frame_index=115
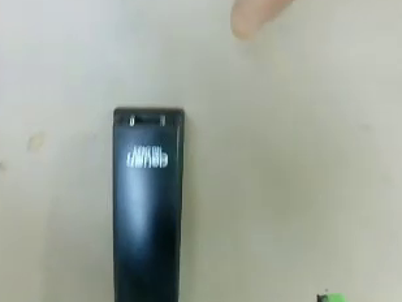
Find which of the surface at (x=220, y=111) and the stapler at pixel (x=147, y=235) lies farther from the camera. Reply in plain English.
Measured from the camera, the farther of the surface at (x=220, y=111) and the stapler at pixel (x=147, y=235) is the surface at (x=220, y=111).
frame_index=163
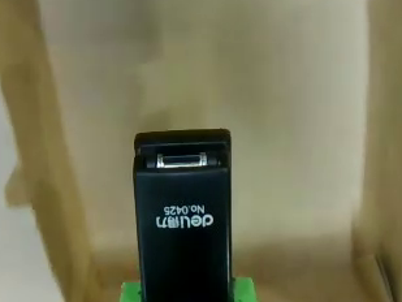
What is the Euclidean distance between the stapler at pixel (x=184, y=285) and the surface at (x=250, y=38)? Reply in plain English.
In the real scene, the stapler at pixel (x=184, y=285) and the surface at (x=250, y=38) are separated by 6.5 inches, point to point.
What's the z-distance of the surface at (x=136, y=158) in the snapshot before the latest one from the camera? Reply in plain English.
The surface at (x=136, y=158) in the snapshot before the latest one is at a depth of 7.4 inches.
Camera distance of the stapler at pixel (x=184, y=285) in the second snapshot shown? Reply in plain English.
From where the picture was taken, the stapler at pixel (x=184, y=285) in the second snapshot shown is about 4.9 inches away.
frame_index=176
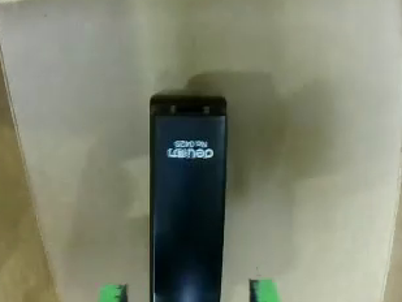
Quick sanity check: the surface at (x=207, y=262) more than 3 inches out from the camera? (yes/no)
yes
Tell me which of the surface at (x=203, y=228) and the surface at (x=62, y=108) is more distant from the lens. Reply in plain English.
Of the surface at (x=203, y=228) and the surface at (x=62, y=108), the one farther from the camera is the surface at (x=62, y=108).
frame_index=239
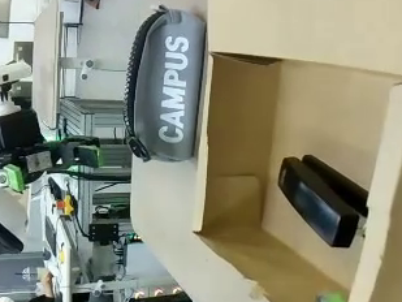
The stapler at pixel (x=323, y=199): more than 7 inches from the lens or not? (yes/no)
yes
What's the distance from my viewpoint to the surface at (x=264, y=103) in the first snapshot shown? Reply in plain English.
Measured from the camera, the surface at (x=264, y=103) in the first snapshot shown is 8.8 inches away.
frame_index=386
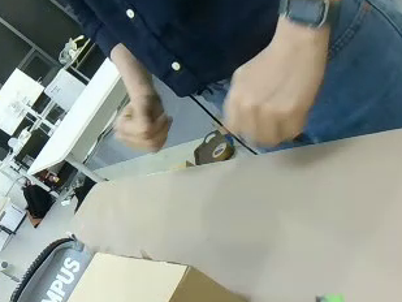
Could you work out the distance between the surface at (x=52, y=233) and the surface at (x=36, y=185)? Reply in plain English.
The surface at (x=52, y=233) and the surface at (x=36, y=185) are 34.8 inches apart.
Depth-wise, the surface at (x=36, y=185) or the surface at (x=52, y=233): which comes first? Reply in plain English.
Checking the surface at (x=36, y=185) against the surface at (x=52, y=233), the one with less depth is the surface at (x=52, y=233).
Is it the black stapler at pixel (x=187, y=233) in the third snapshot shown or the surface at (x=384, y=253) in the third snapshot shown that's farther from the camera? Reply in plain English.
When the black stapler at pixel (x=187, y=233) in the third snapshot shown and the surface at (x=384, y=253) in the third snapshot shown are compared by camera distance, the farther is the surface at (x=384, y=253) in the third snapshot shown.
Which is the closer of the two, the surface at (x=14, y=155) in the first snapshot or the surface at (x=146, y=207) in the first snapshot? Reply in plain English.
Out of the surface at (x=14, y=155) in the first snapshot and the surface at (x=146, y=207) in the first snapshot, closest to the camera is the surface at (x=146, y=207) in the first snapshot.
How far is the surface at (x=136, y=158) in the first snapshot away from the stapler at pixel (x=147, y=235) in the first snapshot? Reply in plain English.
Measured point to point, the surface at (x=136, y=158) in the first snapshot and the stapler at pixel (x=147, y=235) in the first snapshot are 1.3 inches apart.
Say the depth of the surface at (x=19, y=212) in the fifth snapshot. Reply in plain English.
The camera is separated from the surface at (x=19, y=212) in the fifth snapshot by 210.5 inches.
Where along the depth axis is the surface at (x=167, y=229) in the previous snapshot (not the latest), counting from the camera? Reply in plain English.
The surface at (x=167, y=229) in the previous snapshot (not the latest) appears at a camera distance of 30.6 inches.
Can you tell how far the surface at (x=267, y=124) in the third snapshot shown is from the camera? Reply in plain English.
The distance between the camera and the surface at (x=267, y=124) in the third snapshot shown comes out to 8.2 inches.
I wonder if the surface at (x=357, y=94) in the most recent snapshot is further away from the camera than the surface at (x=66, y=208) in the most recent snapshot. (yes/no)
no
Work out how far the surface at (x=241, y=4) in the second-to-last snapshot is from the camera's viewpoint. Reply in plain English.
From where the picture was taken, the surface at (x=241, y=4) in the second-to-last snapshot is about 14.8 inches away.
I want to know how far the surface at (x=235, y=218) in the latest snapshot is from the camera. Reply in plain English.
The range from the camera to the surface at (x=235, y=218) in the latest snapshot is 23.2 inches.
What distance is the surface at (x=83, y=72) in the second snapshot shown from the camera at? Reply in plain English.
The depth of the surface at (x=83, y=72) in the second snapshot shown is 10.0 inches.
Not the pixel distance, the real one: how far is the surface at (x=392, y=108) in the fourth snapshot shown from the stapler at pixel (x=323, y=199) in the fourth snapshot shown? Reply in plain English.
The Euclidean distance from the surface at (x=392, y=108) in the fourth snapshot shown to the stapler at pixel (x=323, y=199) in the fourth snapshot shown measures 5.0 inches.
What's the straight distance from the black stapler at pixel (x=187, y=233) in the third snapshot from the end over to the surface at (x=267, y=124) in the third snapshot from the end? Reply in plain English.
The black stapler at pixel (x=187, y=233) in the third snapshot from the end and the surface at (x=267, y=124) in the third snapshot from the end are 2.5 inches apart.
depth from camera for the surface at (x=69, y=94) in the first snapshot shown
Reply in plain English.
The depth of the surface at (x=69, y=94) in the first snapshot shown is 8.4 inches.
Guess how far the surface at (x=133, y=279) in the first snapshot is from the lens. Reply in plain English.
From the lens, the surface at (x=133, y=279) in the first snapshot is about 7.7 inches away.
